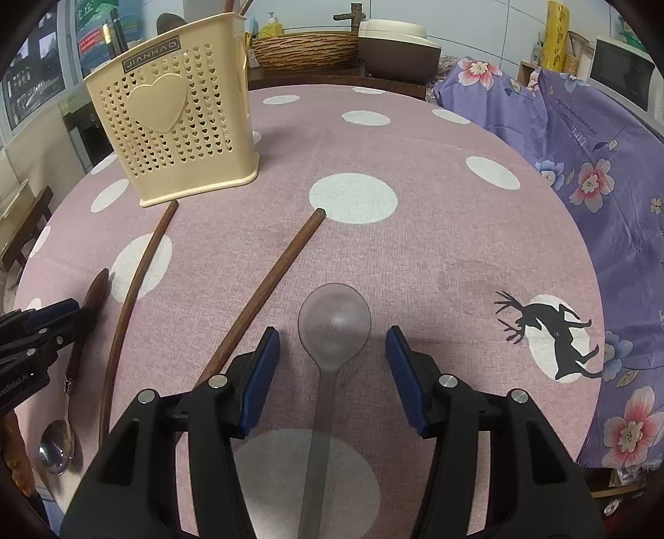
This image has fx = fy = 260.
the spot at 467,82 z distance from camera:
48.2 centimetres.
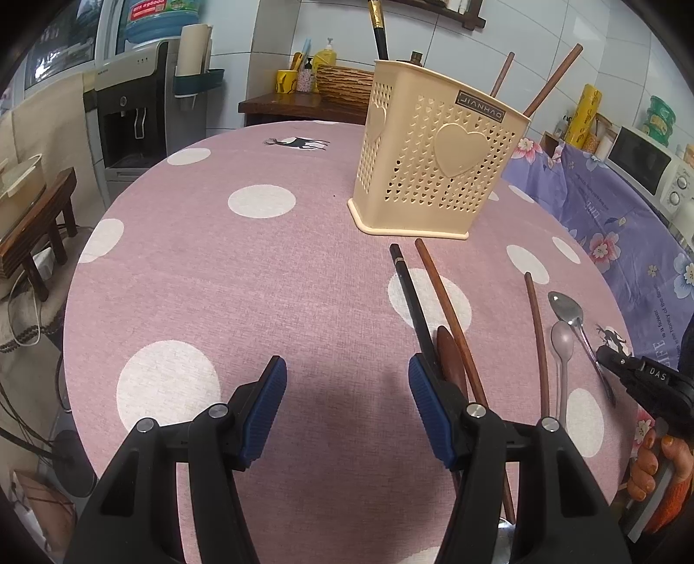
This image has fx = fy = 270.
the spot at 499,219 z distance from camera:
34.2 centimetres.
